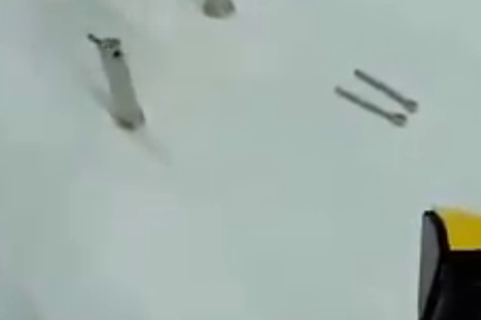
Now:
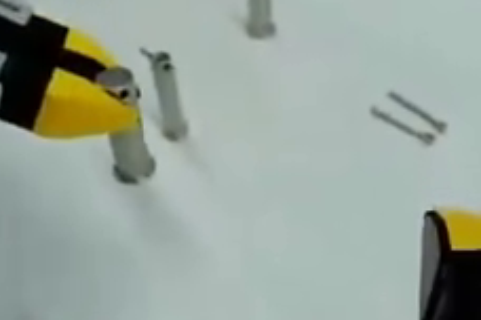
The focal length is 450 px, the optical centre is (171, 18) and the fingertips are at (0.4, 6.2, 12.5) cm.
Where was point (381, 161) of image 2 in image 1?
[349, 144]
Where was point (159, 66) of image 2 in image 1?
[108, 52]
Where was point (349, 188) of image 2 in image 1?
[316, 174]
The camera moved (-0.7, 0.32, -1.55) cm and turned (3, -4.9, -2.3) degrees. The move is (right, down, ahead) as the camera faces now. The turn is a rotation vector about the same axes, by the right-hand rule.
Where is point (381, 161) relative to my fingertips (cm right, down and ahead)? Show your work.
Same point in image 1: (349, 144)
Lens distortion: too large to triangulate
Depth ~ 24.4 cm
Right of the camera ~ 12.8 cm
Down from the camera ~ 8.8 cm
Offset = (right, down, depth) - fingertips = (12.8, 8.8, 24.4) - (0.4, 6.2, 12.5) = (12.4, 2.6, 11.9) cm
Would the fingertips close on that exact spot? no
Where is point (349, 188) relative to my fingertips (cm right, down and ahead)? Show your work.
Same point in image 1: (316, 174)
Lens distortion: too large to triangulate
Depth ~ 23.3 cm
Right of the camera ~ 10.3 cm
Down from the camera ~ 9.8 cm
Offset = (right, down, depth) - fingertips = (10.3, 9.8, 23.3) - (0.4, 6.2, 12.5) = (9.9, 3.6, 10.8) cm
Would the fingertips close on that exact spot? no
